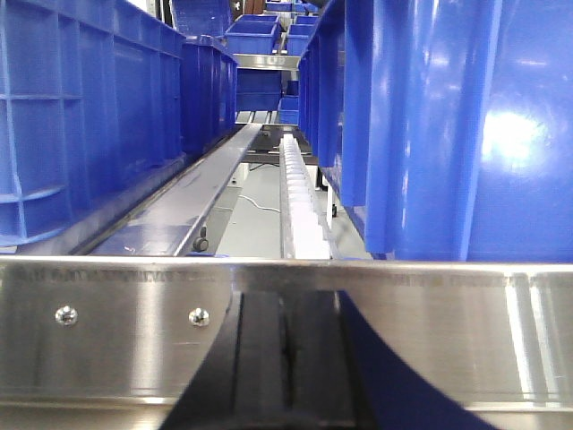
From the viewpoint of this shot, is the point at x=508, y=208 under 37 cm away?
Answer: yes
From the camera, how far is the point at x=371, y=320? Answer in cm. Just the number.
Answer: 20.8
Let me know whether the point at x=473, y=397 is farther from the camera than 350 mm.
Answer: no
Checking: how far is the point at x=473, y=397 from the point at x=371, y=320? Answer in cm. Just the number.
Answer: 6.0
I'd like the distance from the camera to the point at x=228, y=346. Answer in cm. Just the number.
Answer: 8.7
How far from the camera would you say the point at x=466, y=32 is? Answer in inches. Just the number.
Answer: 7.8
